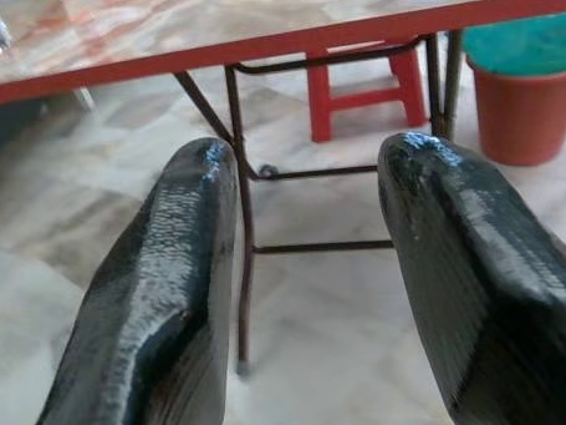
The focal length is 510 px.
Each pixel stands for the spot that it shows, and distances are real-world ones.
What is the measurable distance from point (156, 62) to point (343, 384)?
0.72 metres

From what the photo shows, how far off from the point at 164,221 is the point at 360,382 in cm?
93.8

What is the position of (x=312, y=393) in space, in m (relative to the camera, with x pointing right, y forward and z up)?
(0.053, 0.941, -0.329)

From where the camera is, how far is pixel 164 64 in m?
0.41

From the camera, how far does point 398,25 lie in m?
0.37

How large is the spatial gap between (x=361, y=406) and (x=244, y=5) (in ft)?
2.34

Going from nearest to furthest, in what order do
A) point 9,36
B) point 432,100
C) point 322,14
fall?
point 322,14 < point 9,36 < point 432,100

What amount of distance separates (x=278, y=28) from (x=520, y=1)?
0.17 metres

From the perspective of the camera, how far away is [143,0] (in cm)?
52.7

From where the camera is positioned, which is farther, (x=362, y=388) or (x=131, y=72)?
(x=362, y=388)

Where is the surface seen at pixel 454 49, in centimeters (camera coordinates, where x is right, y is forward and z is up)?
(25.2, 74.8, 24.1)

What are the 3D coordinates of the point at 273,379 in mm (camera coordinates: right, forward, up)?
(-21, 981, -318)

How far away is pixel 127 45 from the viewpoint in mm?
441

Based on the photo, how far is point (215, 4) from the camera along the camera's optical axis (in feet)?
1.52

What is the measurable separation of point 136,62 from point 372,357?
0.74 m

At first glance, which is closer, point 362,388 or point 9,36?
point 9,36

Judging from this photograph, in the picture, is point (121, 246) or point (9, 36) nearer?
point (121, 246)

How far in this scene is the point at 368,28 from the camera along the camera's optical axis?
37.1cm

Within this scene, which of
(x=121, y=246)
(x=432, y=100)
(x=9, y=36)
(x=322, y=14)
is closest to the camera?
(x=121, y=246)

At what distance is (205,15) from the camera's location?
0.45 metres

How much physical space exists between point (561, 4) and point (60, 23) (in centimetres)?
48.4

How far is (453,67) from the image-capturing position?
0.78 m

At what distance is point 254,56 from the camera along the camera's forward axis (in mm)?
399
